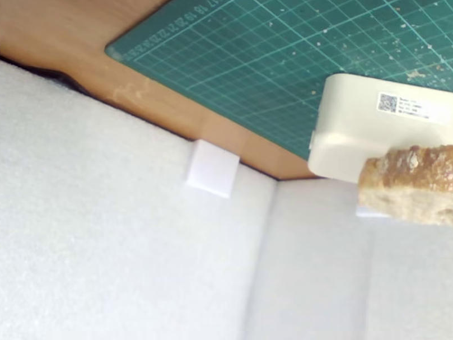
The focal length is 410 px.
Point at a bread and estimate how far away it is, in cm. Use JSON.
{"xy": [424, 185], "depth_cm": 28.0}
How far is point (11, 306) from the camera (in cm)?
45.1
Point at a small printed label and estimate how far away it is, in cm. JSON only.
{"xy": [392, 103], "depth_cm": 34.6}
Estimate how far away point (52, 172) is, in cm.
49.4
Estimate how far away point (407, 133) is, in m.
0.339
